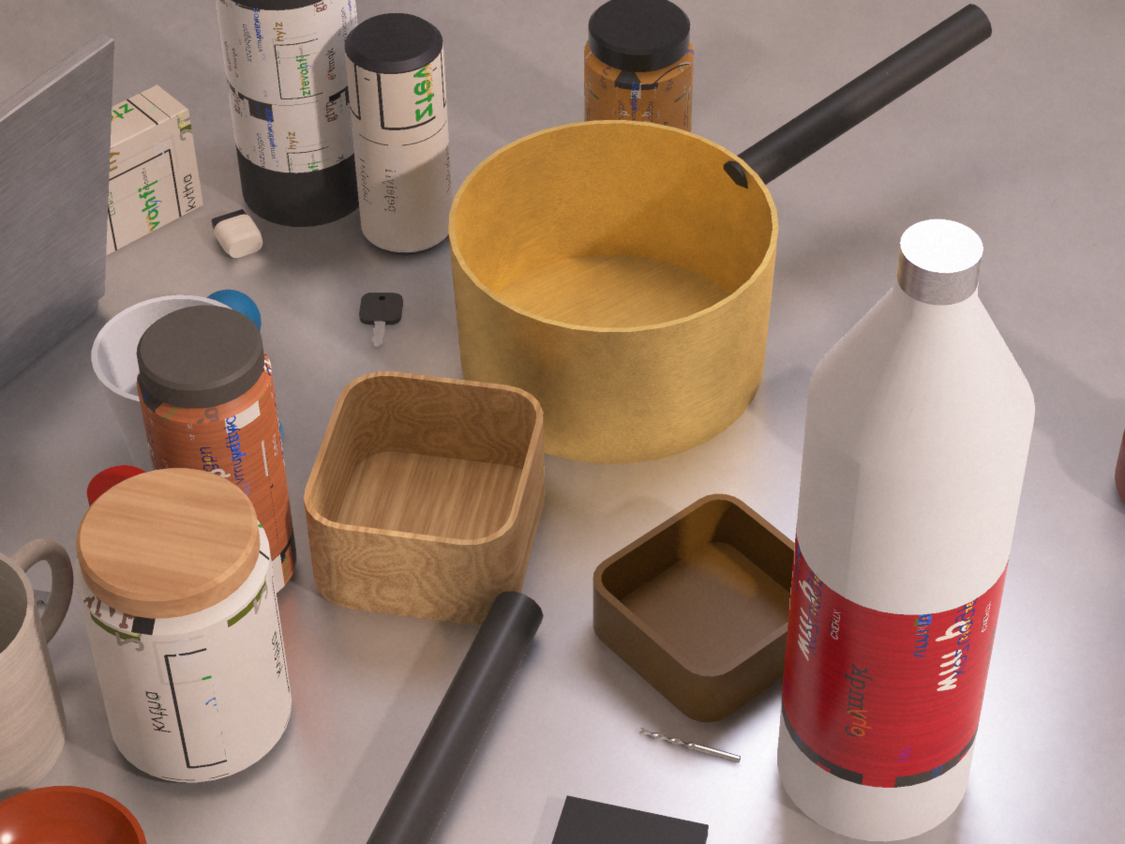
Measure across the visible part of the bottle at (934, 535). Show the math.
Actual size ≈ 8.6 cm
Endpoints: (797, 510), (1010, 549)
Apparent size = sqrt((1010 - 797)^2 + (549 - 510)^2) = 217 px
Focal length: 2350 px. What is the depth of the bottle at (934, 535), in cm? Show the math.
Distance from the camera = focal length * actual size / apparent size = 2350 * 8.6 / 217 = 93.1 cm
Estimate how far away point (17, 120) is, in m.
1.12
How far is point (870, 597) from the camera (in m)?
0.94
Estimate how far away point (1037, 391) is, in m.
1.25
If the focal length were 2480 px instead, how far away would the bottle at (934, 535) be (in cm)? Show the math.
Distance from the camera = focal length * actual size / apparent size = 2480 * 8.6 / 217 = 98.3 cm
